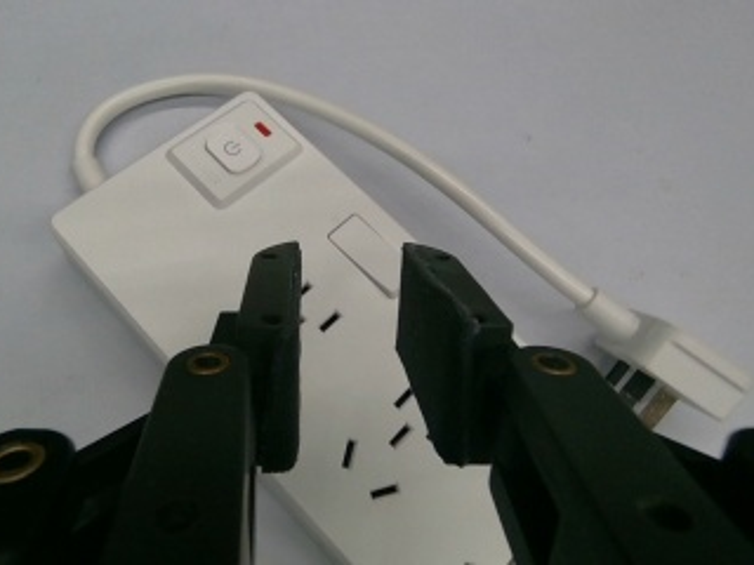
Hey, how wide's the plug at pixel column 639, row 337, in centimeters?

1.6

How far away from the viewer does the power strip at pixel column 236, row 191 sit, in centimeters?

16.6

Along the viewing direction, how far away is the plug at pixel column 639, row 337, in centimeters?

16.2

